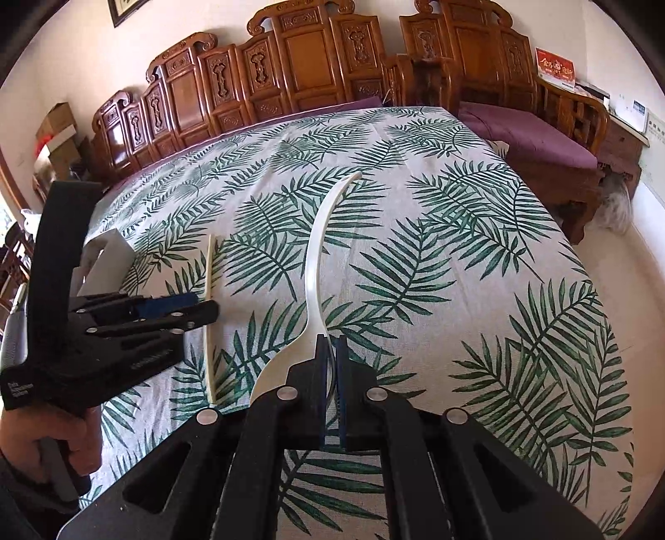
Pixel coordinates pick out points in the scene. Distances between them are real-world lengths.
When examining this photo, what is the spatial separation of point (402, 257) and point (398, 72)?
0.632 metres

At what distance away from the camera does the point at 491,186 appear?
0.243 m

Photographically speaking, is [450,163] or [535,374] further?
[450,163]

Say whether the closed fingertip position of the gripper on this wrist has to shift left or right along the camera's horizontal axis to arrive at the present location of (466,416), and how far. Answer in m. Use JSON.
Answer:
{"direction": "right", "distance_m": 0.042}

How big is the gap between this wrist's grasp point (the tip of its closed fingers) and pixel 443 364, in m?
0.072

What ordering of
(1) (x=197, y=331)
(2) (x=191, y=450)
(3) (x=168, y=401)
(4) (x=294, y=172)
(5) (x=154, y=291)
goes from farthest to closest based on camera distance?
1. (4) (x=294, y=172)
2. (5) (x=154, y=291)
3. (1) (x=197, y=331)
4. (3) (x=168, y=401)
5. (2) (x=191, y=450)

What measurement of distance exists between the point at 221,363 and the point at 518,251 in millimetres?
264

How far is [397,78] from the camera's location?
23.52 inches

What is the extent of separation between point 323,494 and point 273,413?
8.7 centimetres

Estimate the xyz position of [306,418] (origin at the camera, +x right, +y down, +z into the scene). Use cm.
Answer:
(-0.8, 4.4, 7.3)

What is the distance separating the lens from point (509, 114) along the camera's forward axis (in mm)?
688

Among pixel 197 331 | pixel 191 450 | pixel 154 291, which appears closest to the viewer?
pixel 191 450

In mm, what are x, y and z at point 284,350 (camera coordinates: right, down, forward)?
(-26, 40, 139)

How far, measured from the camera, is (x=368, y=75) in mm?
880

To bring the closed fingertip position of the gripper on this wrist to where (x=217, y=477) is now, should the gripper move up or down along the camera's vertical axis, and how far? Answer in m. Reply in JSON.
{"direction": "down", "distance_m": 0.021}

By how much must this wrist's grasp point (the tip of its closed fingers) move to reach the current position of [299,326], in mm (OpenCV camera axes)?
(-23, -4, 51)

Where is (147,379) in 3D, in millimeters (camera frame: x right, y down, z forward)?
(-93, 50, 98)

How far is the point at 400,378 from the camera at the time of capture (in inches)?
5.66

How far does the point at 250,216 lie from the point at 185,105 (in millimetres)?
1356

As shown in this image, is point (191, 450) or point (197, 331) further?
point (197, 331)

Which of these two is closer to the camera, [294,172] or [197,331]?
[197,331]

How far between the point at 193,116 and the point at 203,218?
1.252 m

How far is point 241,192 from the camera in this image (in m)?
0.331

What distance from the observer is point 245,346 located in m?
0.177

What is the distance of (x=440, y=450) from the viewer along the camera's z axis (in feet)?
0.202

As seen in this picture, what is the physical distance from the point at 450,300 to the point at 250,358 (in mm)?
149

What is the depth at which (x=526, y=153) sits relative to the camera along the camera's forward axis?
1.699 ft
